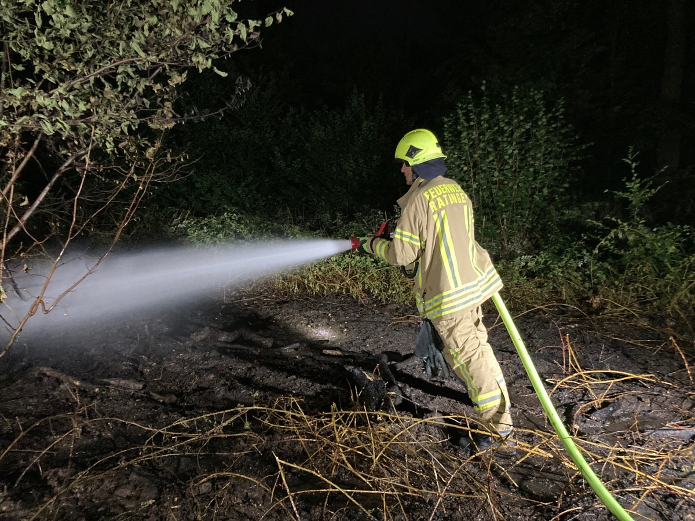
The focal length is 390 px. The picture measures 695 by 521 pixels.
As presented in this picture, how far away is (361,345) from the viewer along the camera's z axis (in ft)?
13.0

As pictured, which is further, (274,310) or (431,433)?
(274,310)

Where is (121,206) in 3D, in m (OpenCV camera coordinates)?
(-3.89, -0.93, 6.69)

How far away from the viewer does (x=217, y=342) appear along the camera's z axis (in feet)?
13.3

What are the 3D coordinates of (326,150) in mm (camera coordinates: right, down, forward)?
(-441, -2369, 8359)

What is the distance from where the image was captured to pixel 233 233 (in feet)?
19.3

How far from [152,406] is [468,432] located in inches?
90.1

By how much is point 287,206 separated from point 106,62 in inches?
218

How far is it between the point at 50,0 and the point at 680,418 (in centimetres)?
459

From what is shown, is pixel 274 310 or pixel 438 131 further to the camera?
pixel 438 131

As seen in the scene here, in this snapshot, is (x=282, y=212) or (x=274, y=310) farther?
(x=282, y=212)

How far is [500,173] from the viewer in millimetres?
5562

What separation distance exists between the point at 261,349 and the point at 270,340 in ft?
0.81

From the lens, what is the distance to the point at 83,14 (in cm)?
234

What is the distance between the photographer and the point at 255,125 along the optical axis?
8.59 meters

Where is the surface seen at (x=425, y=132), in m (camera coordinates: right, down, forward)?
(0.54, -0.88, 2.66)

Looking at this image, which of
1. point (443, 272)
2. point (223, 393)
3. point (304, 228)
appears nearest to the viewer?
point (443, 272)

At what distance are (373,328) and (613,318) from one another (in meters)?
2.52

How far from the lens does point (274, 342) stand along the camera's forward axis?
161 inches

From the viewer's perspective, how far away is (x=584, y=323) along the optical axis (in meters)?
4.07

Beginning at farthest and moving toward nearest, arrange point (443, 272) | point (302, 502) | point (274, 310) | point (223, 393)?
point (274, 310)
point (223, 393)
point (443, 272)
point (302, 502)

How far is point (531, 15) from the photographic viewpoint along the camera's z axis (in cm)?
789

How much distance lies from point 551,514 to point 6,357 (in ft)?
14.8
